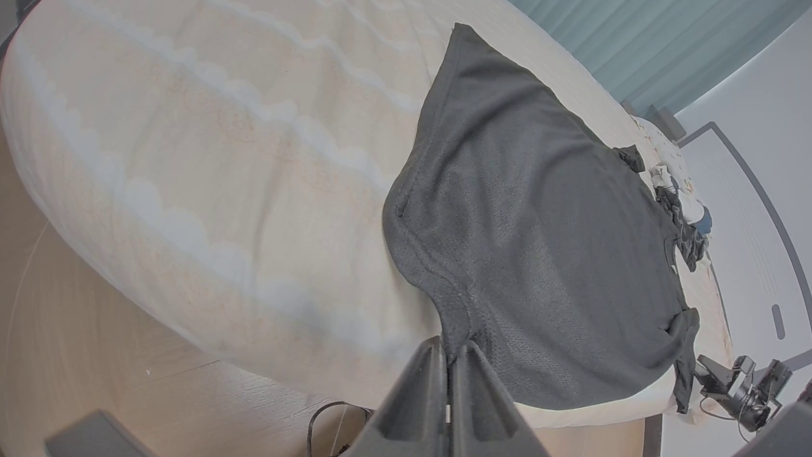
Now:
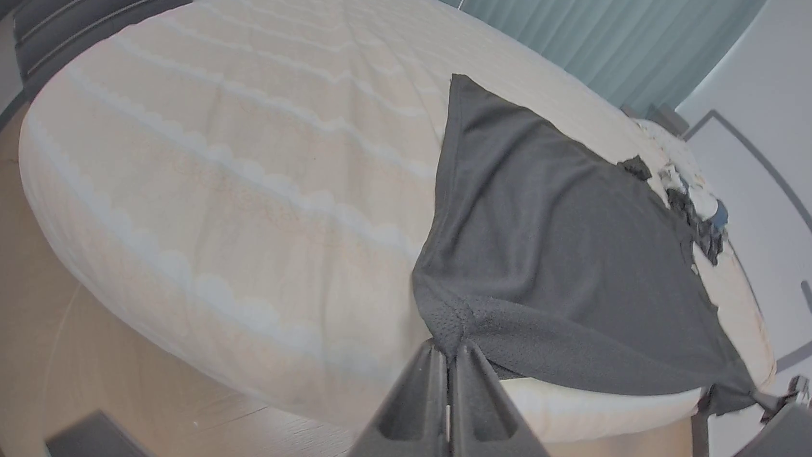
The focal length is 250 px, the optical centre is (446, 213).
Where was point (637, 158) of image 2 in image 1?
[633, 147]
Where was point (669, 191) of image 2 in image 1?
[658, 189]
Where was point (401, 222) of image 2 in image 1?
[373, 149]
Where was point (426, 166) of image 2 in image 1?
[411, 99]
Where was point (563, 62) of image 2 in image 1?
[570, 47]
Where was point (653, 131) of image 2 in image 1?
[650, 131]
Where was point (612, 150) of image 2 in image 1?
[608, 136]
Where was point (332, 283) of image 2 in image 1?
[277, 202]
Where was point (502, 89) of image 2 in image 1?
[505, 49]
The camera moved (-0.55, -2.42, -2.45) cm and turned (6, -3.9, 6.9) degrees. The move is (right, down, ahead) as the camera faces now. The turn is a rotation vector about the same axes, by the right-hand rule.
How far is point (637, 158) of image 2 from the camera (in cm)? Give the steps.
Match in image 1: (633, 147)
Lens distortion: too large to triangulate
Estimated depth: about 49.1 cm
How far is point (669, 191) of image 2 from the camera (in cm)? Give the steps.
Match in image 1: (658, 189)
Lens distortion: too large to triangulate
Estimated depth: about 59.8 cm
